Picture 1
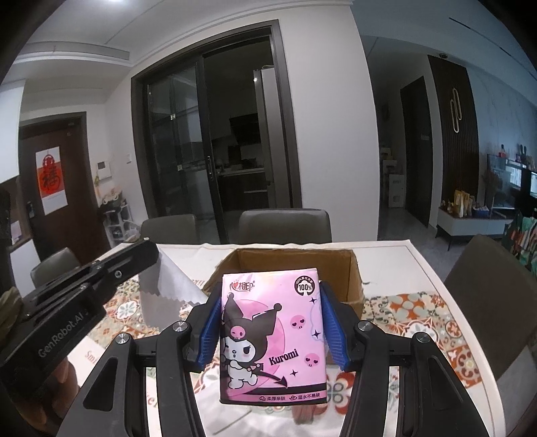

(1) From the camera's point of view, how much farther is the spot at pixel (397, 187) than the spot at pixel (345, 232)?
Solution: Around 143.1cm
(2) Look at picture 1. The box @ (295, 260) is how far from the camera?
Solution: Around 38.5cm
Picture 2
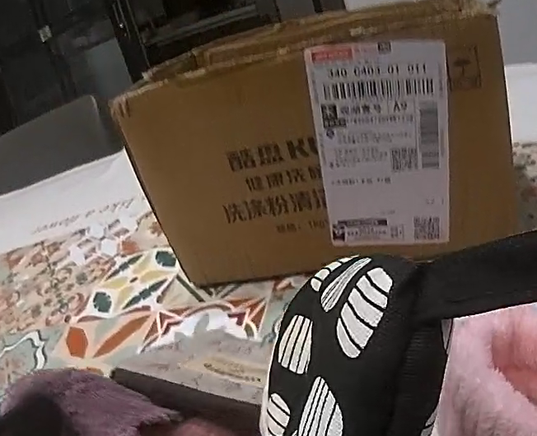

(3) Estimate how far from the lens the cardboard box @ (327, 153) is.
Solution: Around 28.9cm
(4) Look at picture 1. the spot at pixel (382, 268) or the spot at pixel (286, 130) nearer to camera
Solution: The spot at pixel (382, 268)
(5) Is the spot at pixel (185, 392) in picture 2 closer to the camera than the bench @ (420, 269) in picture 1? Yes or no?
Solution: Yes
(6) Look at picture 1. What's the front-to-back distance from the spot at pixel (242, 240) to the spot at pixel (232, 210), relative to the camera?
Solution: Around 288.5cm
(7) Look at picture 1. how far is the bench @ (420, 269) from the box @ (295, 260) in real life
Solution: Around 39.7cm
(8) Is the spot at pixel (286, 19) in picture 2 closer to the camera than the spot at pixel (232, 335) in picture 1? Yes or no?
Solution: No
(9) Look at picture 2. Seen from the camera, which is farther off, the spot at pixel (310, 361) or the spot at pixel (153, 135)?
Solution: The spot at pixel (153, 135)
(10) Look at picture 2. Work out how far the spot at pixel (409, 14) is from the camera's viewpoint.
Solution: Around 36.4cm
